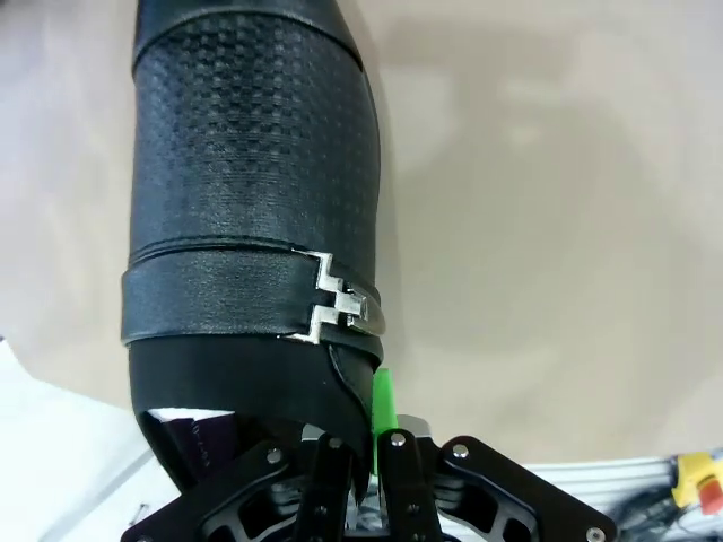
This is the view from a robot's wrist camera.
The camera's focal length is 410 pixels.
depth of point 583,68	14.2cm.
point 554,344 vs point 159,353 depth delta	11.0cm.
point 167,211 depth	10.0cm.
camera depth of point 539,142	16.2cm.
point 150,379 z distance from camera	9.6cm.
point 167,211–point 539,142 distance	14.9cm.
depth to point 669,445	22.2cm.
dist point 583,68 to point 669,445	26.2cm.
